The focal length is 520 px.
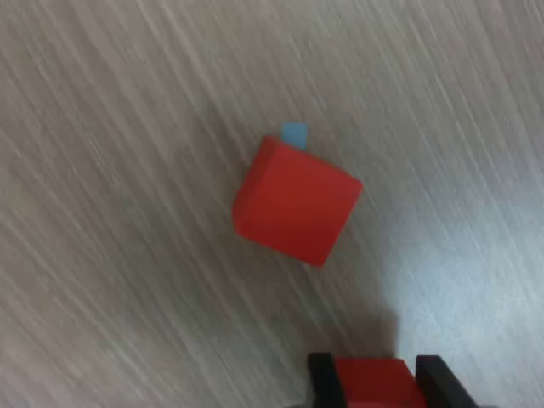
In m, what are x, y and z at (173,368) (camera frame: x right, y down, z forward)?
(-0.031, 0.052, 0.165)

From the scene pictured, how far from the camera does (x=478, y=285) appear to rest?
17.2 cm

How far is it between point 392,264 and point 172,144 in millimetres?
78

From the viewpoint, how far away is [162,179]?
153 mm

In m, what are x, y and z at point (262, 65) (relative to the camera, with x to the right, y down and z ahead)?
(-0.003, -0.040, 0.149)

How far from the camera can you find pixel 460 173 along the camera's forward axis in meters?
0.163

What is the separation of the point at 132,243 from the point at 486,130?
11.3 cm

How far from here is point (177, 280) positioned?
0.159 meters

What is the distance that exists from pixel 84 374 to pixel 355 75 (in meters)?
0.123

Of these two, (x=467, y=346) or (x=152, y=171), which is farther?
(x=467, y=346)

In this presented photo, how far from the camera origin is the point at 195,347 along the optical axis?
0.165 meters

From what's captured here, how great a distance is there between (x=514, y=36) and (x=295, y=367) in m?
0.123

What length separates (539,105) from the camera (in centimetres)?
16.1

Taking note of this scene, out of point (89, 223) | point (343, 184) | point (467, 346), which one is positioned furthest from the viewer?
point (467, 346)

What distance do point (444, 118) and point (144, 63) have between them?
0.295 ft

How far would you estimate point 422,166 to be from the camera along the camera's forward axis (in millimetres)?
161

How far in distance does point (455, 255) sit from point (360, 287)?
32mm

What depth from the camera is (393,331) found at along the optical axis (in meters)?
0.172

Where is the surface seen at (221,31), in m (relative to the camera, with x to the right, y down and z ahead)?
(-0.014, -0.049, 0.146)

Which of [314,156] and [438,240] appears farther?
[438,240]

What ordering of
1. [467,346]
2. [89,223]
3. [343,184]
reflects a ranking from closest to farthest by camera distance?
[343,184], [89,223], [467,346]

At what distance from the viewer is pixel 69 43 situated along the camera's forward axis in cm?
14.2

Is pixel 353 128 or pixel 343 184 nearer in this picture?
pixel 343 184
